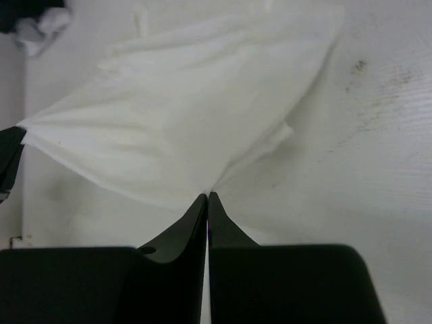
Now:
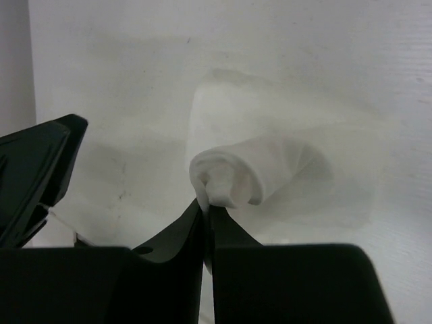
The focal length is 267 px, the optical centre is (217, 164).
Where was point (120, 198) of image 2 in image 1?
[78, 208]
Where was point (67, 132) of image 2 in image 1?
moved
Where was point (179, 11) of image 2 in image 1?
[110, 54]
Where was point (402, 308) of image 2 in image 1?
[257, 228]
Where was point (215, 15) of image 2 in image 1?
[129, 50]
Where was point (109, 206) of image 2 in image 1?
[70, 219]
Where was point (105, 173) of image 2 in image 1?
[68, 190]
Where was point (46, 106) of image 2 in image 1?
[33, 149]
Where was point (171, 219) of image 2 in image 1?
[110, 213]
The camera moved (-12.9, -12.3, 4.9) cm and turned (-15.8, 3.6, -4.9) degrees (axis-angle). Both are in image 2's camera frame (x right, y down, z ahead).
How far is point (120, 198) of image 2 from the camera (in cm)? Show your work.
In image 1: (78, 208)
Lens distortion: small
Corrected for the turn = (78, 208) rotated by (15.8, -3.6, 4.9) degrees = (56, 121)
Parallax in y = 121 - 198 = -77 px
Pixels from centre = 121 - 164 = -43 px
Depth = (focal length * move down - pixels from centre * move ahead) / parallax = (267 * (-12.3) - (-43) * 4.9) / (-77) = (-3284.1 - (-210.7)) / (-77) = -3073.4 / (-77) = 39.9 cm
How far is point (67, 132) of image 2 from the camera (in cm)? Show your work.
In image 1: it moved, so can't triangulate
Depth ~ 15.4 cm
